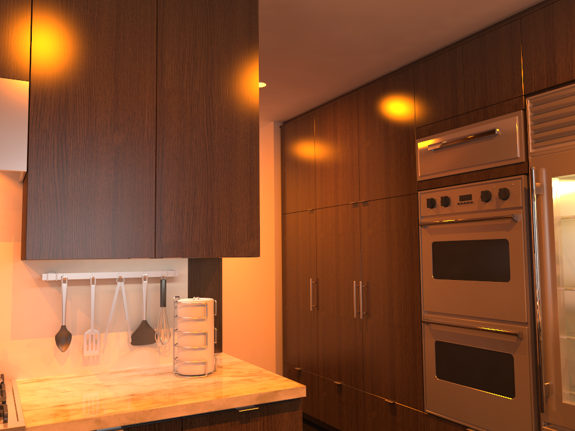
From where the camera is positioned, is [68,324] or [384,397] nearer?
[68,324]

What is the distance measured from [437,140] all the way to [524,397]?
1.45 m

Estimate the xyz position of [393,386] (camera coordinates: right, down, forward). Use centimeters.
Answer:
(67, 109, 345)

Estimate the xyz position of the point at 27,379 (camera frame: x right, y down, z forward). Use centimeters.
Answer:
(-100, 63, 211)

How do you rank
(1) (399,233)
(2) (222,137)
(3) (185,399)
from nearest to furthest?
1. (3) (185,399)
2. (2) (222,137)
3. (1) (399,233)

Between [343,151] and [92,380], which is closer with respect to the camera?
[92,380]

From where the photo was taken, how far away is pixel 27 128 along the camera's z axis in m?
1.90

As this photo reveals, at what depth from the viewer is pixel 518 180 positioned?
104 inches

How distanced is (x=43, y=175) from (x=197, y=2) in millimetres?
934

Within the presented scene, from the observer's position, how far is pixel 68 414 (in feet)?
5.31

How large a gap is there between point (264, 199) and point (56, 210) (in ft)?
10.4

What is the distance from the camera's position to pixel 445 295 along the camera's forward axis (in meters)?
3.05

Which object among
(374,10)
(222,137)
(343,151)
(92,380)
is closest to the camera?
(92,380)

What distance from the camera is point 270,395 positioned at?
186 centimetres

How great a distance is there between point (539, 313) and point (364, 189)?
1.58 meters

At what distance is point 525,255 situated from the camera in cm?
259

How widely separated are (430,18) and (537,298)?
1.49 metres

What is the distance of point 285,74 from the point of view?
3647mm

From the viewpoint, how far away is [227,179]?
224 centimetres

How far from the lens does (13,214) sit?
2132 mm

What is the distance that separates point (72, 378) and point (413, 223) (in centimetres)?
209

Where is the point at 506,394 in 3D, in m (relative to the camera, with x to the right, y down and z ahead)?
(1.09, 0.89, 2.67)

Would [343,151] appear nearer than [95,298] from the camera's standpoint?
No
